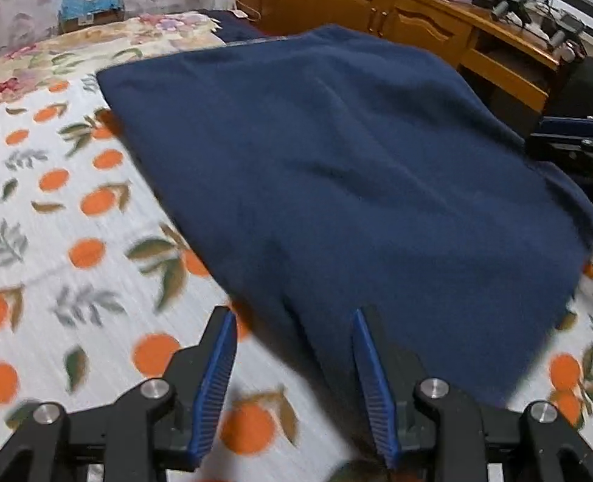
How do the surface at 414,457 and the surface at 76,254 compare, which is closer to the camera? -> The surface at 414,457, by the look of it.
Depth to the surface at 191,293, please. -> 17.1cm from the camera.
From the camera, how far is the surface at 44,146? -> 22.2cm from the camera.
